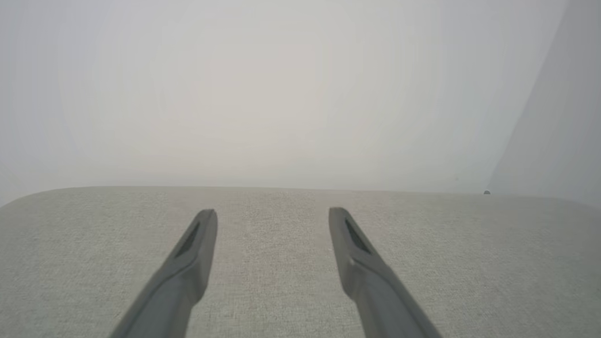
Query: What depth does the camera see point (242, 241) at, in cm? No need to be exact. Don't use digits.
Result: Thirty-one centimetres
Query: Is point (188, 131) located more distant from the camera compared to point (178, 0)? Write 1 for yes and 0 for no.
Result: 1
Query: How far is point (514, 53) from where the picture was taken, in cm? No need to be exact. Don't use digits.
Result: Sixty-four centimetres
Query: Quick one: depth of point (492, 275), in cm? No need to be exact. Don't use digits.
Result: Thirty-one centimetres
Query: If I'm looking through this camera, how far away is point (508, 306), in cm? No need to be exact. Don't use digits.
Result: Twenty-seven centimetres
